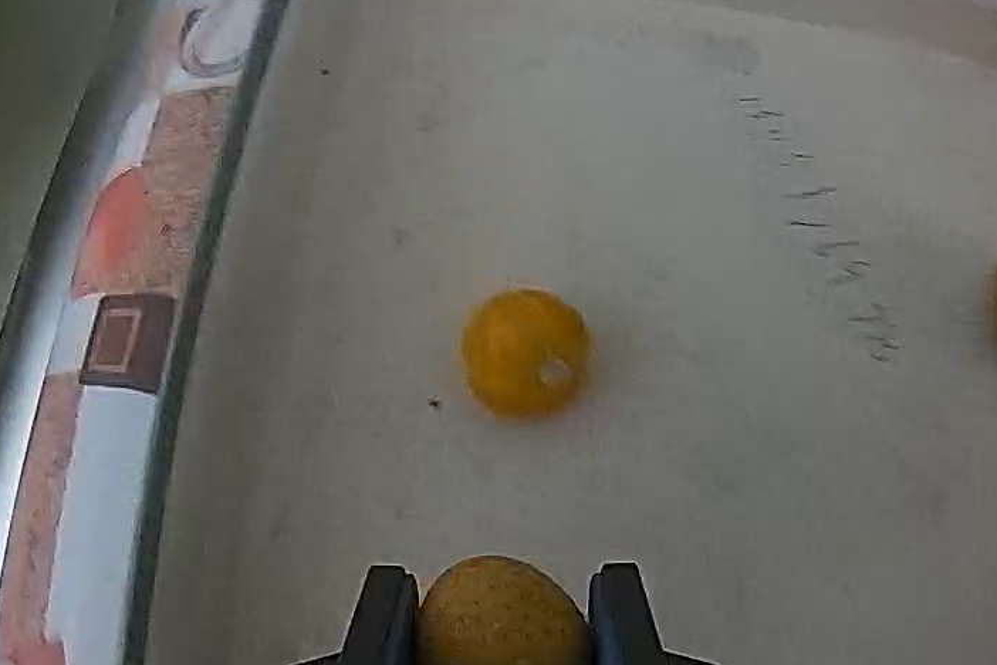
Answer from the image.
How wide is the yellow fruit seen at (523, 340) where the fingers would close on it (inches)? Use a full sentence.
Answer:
Width-wise, the yellow fruit seen at (523, 340) comes in at 0.8 inches.
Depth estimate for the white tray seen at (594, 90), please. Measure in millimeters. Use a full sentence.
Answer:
The distance between the lens and the white tray seen at (594, 90) is 179 millimeters.
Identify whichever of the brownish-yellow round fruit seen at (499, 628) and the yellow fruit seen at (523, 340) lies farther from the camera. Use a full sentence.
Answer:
Of the pair the brownish-yellow round fruit seen at (499, 628) and the yellow fruit seen at (523, 340), the one farther out is the yellow fruit.
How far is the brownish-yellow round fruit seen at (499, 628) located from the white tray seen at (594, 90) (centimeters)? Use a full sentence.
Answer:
In the real scene, the brownish-yellow round fruit seen at (499, 628) and the white tray seen at (594, 90) are separated by 11.7 centimeters, point to point.
